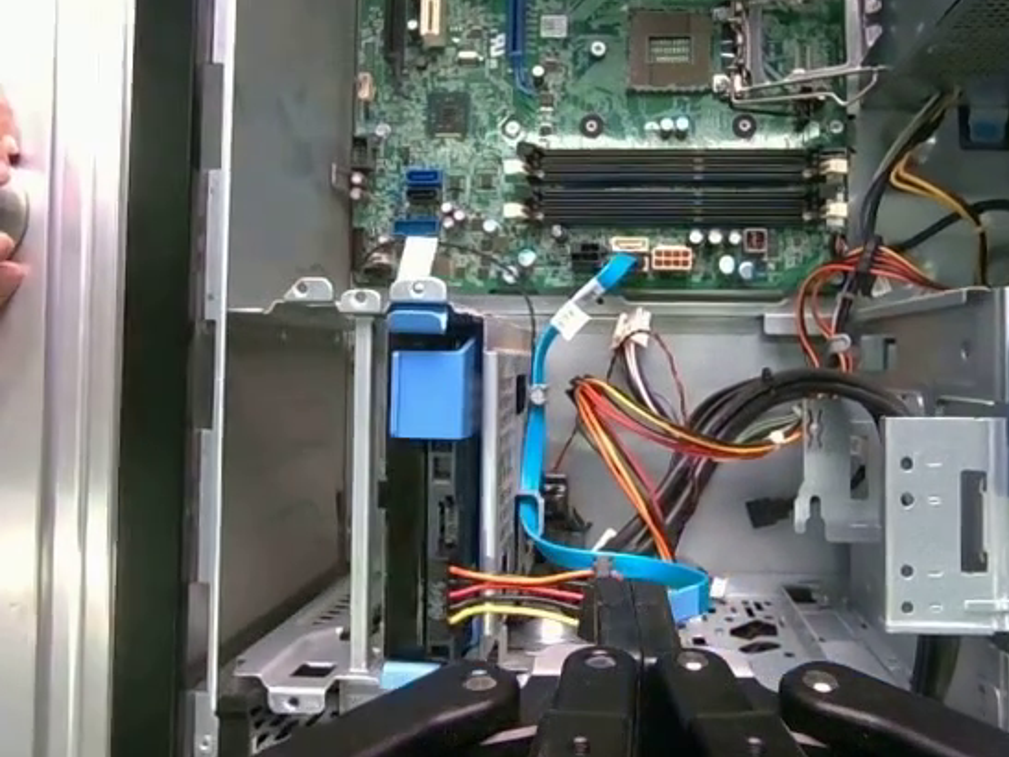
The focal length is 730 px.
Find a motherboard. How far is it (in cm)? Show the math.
Pixel: (604, 61)
Edge pixels: (356, 86), (853, 86)
Apparent size = 853 - 356 = 497 px
Actual size ≈ 24.0 cm
Depth = focal length * actual size / apparent size = 730 * 24.0 / 497 = 35.3 cm
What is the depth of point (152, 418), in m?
0.205
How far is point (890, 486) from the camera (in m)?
0.204
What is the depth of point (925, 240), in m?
0.356
